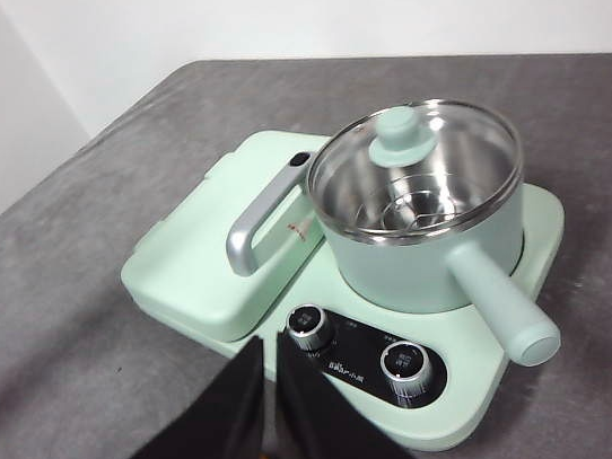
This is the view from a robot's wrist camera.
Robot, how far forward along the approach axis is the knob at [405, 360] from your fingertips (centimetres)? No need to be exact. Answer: 19cm.
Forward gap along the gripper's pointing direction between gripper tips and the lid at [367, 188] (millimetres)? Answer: 303mm.
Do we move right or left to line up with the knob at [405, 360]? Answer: Right.
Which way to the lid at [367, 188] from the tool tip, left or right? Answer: Right.
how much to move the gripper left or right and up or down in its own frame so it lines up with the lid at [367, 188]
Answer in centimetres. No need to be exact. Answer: 8cm to the right / 5cm down.
